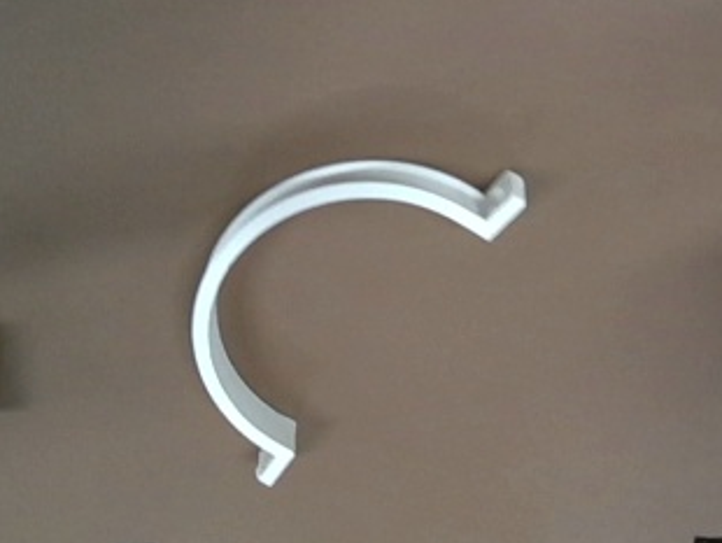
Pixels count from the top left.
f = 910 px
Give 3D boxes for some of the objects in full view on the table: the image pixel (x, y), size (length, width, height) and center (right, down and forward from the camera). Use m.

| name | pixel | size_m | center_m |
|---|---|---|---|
| white curved plastic part | [487, 213] | [0.192, 0.093, 0.023] | [-0.020, 0.004, 0.419] |

